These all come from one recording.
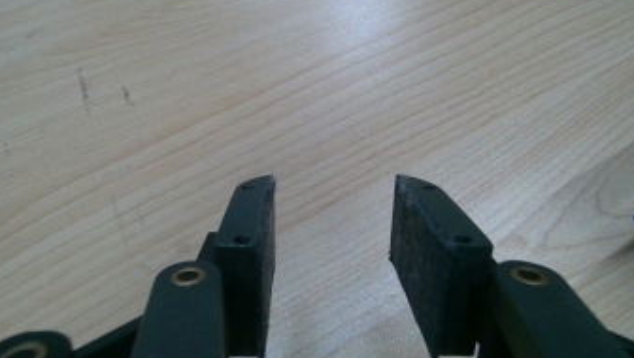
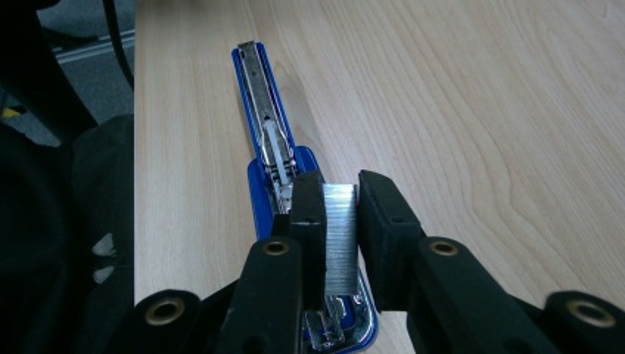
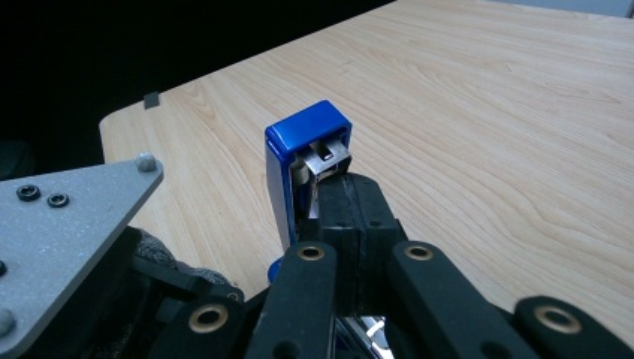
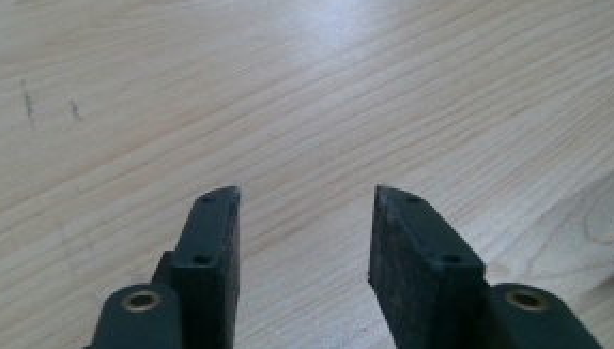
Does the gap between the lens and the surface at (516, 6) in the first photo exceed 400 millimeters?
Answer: no
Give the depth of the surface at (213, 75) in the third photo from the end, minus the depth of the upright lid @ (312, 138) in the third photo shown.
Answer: 173 millimeters
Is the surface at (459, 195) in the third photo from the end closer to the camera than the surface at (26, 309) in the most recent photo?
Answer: no
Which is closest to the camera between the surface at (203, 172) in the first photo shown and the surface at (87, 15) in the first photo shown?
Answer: the surface at (203, 172) in the first photo shown
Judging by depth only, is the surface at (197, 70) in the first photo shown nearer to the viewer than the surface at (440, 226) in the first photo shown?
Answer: no
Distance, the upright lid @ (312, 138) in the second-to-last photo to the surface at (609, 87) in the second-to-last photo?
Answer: 333 millimeters
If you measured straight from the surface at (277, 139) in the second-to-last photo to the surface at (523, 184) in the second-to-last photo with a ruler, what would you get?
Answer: 199 millimeters
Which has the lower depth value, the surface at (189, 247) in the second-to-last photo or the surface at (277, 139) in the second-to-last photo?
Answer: the surface at (277, 139) in the second-to-last photo
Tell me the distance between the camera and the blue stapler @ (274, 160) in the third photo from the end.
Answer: 200 millimeters
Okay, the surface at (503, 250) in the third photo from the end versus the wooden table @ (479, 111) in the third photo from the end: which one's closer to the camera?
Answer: the surface at (503, 250) in the third photo from the end
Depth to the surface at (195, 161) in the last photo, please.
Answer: 194 millimeters
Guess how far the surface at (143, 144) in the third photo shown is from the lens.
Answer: 368 millimeters
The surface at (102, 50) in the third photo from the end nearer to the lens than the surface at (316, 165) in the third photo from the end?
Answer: no
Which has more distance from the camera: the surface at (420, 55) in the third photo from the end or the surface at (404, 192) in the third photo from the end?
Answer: the surface at (420, 55) in the third photo from the end
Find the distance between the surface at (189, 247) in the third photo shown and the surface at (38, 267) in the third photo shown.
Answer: 178 millimeters
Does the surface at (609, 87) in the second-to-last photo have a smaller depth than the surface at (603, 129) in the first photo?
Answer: no
